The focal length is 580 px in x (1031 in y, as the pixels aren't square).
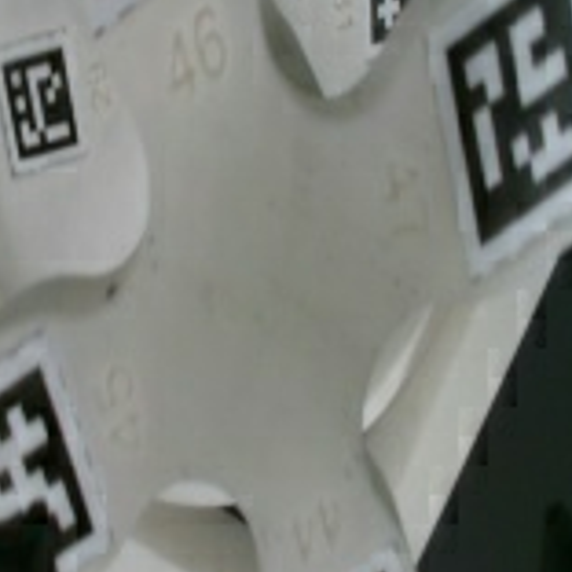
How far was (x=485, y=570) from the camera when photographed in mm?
287

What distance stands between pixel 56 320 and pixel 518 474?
0.236 meters

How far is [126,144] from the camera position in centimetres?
20.0

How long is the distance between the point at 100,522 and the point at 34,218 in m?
0.121

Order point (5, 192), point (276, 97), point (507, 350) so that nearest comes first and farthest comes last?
point (276, 97) < point (5, 192) < point (507, 350)

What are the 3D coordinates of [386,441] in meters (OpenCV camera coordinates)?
(0.041, 0.036, 0.240)

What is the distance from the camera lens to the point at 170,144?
3.48 inches

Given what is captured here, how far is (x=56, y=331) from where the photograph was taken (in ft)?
0.304

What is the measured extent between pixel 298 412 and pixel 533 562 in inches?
9.18

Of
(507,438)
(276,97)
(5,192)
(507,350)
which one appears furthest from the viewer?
(507,438)

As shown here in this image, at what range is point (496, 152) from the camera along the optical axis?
0.310 feet

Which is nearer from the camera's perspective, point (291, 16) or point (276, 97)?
point (276, 97)

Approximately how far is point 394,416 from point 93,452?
162mm

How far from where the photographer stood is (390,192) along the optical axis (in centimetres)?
9.4

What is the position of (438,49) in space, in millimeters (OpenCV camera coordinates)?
(23, -21, 90)

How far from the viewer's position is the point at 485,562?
286 millimetres

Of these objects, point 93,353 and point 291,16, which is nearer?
point 93,353

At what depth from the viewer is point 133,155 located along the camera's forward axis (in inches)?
7.91

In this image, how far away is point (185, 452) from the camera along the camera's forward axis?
0.099 m

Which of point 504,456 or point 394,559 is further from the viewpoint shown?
point 504,456

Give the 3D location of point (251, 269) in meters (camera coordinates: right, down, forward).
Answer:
(-0.006, -0.002, 0.094)

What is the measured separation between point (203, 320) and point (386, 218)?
0.103ft

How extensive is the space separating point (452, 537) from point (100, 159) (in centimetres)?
18.6
